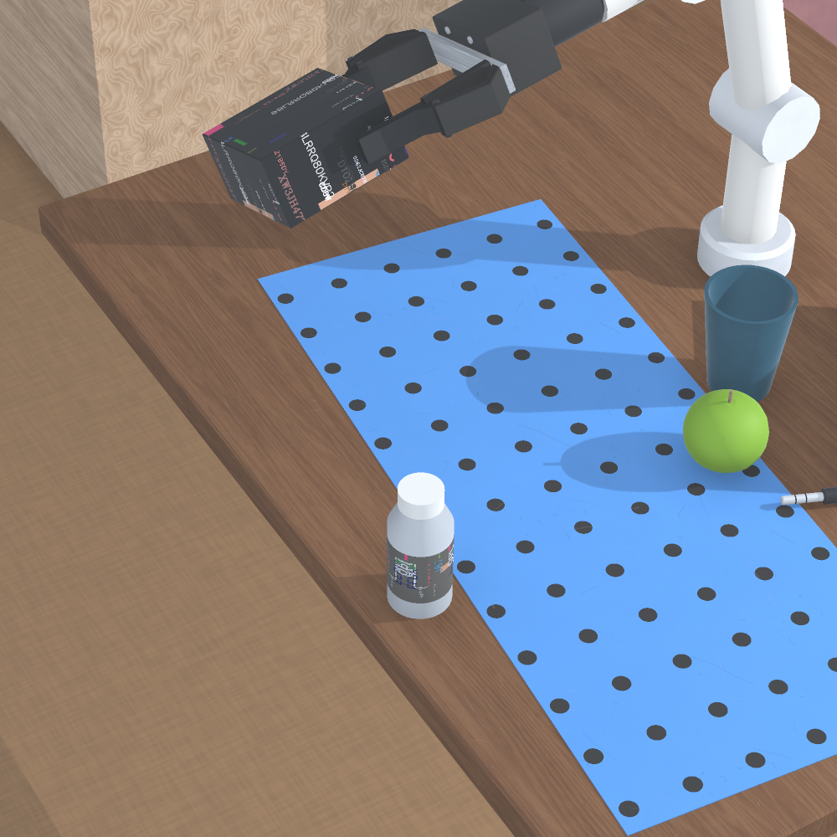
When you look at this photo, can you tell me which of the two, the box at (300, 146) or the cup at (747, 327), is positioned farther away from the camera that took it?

cup

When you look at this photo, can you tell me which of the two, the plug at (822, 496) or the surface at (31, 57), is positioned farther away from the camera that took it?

surface at (31, 57)

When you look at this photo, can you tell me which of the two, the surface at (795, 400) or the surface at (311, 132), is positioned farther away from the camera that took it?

surface at (795, 400)

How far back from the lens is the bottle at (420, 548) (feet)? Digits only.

4.7

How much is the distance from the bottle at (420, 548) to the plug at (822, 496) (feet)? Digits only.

1.0

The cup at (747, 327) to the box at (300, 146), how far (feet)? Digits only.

1.3

